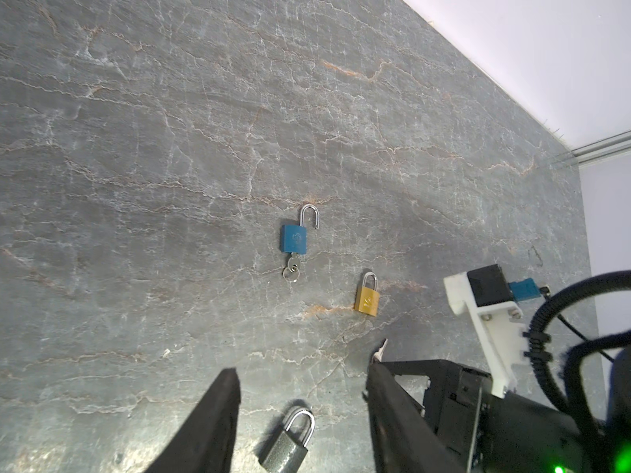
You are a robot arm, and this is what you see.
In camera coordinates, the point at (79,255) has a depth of 0.175 meters.
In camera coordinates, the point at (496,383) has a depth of 0.201 meters.
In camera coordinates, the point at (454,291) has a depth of 0.242 meters.
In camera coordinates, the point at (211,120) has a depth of 0.237 meters.
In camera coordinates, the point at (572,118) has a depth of 0.628 meters.
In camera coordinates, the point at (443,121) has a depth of 0.422 meters.
